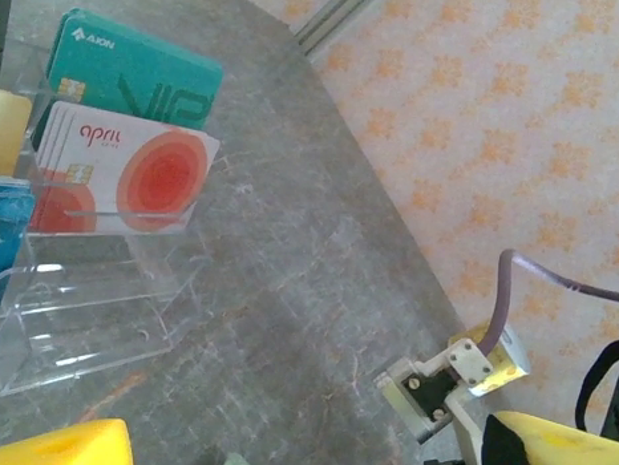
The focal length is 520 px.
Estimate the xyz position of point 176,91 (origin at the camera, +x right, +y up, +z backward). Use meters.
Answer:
(-0.063, 0.067, -0.248)

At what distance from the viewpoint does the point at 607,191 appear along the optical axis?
2.183 ft

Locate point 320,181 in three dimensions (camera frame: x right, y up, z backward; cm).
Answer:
(1.3, 5.8, -60.5)

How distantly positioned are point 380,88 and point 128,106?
66.5 cm

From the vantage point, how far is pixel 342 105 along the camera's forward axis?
0.880m

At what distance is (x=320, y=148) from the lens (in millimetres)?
665

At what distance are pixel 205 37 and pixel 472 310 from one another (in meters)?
0.505

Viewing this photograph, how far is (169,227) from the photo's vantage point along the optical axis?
10.84 inches

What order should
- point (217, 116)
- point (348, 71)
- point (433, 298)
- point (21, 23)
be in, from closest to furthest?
point (21, 23), point (217, 116), point (433, 298), point (348, 71)

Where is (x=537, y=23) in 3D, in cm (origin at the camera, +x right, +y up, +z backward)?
(31.0, 28.5, -72.1)

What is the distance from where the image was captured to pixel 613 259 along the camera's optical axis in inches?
25.92

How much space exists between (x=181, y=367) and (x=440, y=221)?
0.561 m

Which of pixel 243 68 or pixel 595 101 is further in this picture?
pixel 595 101

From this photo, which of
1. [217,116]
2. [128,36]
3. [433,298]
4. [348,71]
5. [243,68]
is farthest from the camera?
[348,71]

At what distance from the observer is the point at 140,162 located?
23.6cm

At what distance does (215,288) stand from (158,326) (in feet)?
0.209

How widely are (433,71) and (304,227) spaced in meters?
0.421

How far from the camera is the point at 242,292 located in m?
0.374

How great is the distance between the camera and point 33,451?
76 mm

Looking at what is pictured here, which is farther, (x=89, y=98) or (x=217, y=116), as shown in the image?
(x=217, y=116)

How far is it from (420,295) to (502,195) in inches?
8.12

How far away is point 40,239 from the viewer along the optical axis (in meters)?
0.268

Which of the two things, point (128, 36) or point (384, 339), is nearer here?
point (128, 36)
